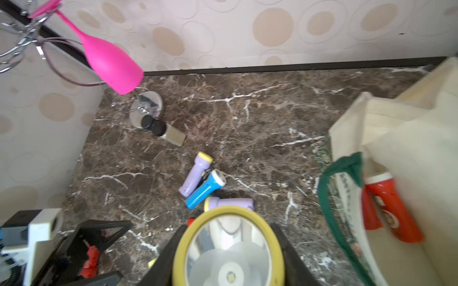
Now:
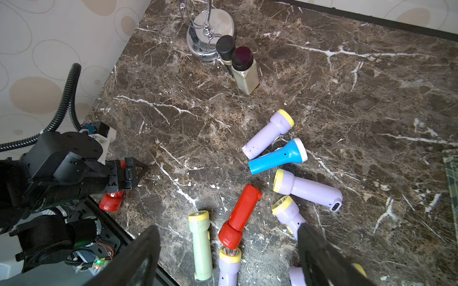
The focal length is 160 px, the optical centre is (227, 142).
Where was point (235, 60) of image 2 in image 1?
[154, 130]
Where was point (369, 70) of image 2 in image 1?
[254, 104]
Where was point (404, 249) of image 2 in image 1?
[308, 228]
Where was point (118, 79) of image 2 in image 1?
[84, 164]
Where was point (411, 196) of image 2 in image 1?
[301, 185]
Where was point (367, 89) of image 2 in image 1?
[256, 117]
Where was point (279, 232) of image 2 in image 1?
hidden
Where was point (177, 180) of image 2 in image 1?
[139, 234]
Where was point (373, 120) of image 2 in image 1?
[265, 138]
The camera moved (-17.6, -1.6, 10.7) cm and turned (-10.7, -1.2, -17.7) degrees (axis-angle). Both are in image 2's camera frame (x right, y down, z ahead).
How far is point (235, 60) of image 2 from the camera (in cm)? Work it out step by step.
Match in image 1: (154, 130)
Lens distortion: small, but non-square pixels can throw off triangulation
Depth ≈ 31.1 cm
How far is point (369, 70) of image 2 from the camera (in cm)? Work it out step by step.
Match in image 1: (254, 104)
Lens distortion: small, but non-square pixels can throw off triangulation
Depth ≈ 34.9 cm
